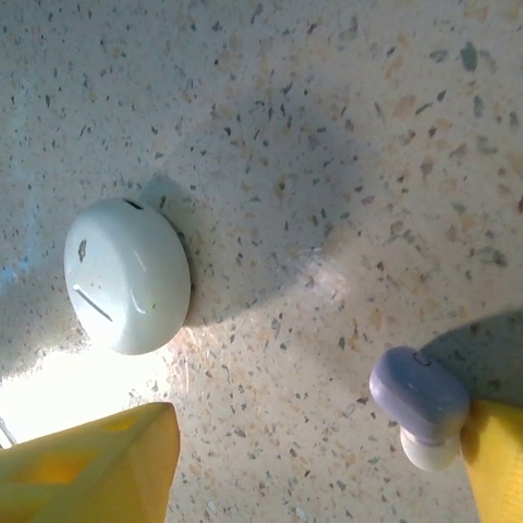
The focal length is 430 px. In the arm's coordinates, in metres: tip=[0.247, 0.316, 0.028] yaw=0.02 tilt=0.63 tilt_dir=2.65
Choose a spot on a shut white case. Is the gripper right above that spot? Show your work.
Shut white case: pixel (128, 275)
Spot straight below the gripper: (356, 392)
Offset right in the image: about -0.060 m
Offset up in the image: about 0.028 m
Image right, in the arm's axes = (cos(yaw), sin(yaw)) = (cos(0.02), sin(0.02)) = (1.000, 0.020)
Image up, in the arm's axes = (-sin(yaw), cos(yaw)) = (-0.020, 1.000)
Move = offset right * image right + offset up * image up = -0.060 * (1.000, 0.020) + 0.028 * (-0.020, 1.000) = (-0.061, 0.027) m
New position = tip + move = (0.247, 0.316) + (-0.061, 0.027) = (0.186, 0.343) m
Length of the move = sqrt((-0.061)^2 + 0.027^2) = 0.067 m
Lined up (within 0.02 m)? 0.067 >= 0.02, so no
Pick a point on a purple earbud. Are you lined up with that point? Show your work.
Purple earbud: pixel (420, 401)
Spot straight below the gripper: (356, 392)
Offset right in the image: about 0.020 m
Offset up in the image: about 0.010 m, after correcting for the viewing angle (in raw pixels, the point is below the landing spot)
Image right, in the arm's axes = (cos(yaw), sin(yaw)) = (cos(0.02), sin(0.02)) = (1.000, 0.020)
Image up, in the arm's axes = (-sin(yaw), cos(yaw)) = (-0.020, 1.000)
Move = offset right * image right + offset up * image up = 0.020 * (1.000, 0.020) + 0.010 * (-0.020, 1.000) = (0.020, 0.010) m
New position = tip + move = (0.247, 0.316) + (0.020, 0.010) = (0.267, 0.326) m
Length of the move = sqrt(0.020^2 + 0.010^2) = 0.022 m
Lined up (within 0.02 m)? 0.022 >= 0.02, so no
